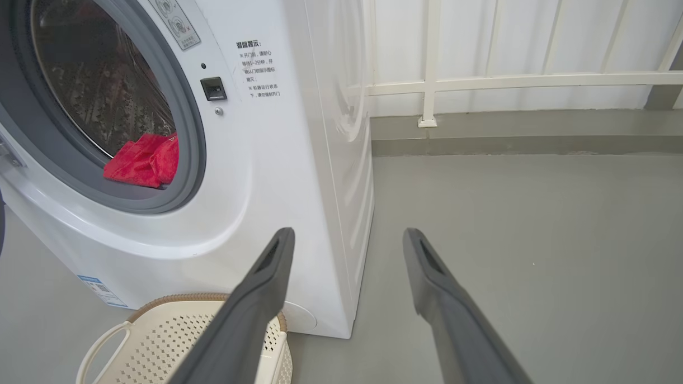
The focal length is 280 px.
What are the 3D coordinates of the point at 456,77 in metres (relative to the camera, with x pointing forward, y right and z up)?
(1.000, 0.420, 0.418)

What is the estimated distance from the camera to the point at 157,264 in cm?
44.6

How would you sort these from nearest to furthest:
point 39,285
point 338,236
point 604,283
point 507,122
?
point 338,236
point 604,283
point 39,285
point 507,122

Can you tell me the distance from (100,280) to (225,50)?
1.926 ft

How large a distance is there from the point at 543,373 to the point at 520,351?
4.1cm

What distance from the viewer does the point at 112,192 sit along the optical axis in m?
0.408

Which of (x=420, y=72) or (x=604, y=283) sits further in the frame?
(x=420, y=72)

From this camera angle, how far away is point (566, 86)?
0.995 m

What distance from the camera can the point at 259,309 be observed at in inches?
2.75

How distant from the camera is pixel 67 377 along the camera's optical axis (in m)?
0.502

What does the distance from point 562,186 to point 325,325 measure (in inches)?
30.02

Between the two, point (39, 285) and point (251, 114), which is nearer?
point (251, 114)

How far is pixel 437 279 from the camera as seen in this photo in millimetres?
76

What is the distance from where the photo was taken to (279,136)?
26.2cm

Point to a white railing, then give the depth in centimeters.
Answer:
[514, 79], 92.5 centimeters

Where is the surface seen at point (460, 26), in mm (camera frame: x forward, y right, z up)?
(912, 401, 559)

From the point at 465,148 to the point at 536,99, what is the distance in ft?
1.256

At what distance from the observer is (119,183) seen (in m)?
0.428
